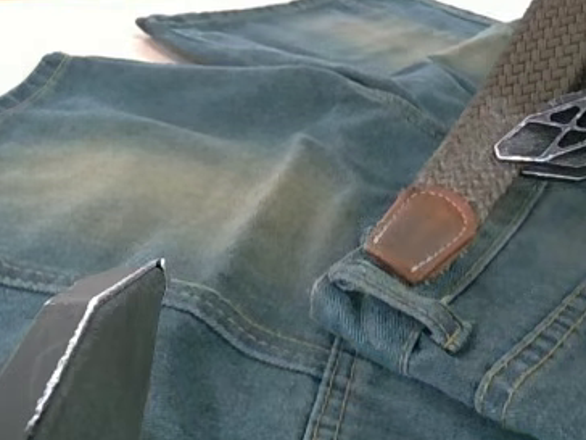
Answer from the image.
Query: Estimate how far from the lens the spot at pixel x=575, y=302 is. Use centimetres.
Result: About 22.9 centimetres.
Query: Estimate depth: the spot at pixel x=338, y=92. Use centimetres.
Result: Roughly 36.6 centimetres from the viewpoint.
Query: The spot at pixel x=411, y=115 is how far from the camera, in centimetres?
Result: Approximately 35.8 centimetres.
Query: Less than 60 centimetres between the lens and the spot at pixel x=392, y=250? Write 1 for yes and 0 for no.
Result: 1
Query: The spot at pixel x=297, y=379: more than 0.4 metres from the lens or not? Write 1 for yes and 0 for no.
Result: 0
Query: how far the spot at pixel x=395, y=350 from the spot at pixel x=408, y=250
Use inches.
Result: The distance is about 1.8 inches.
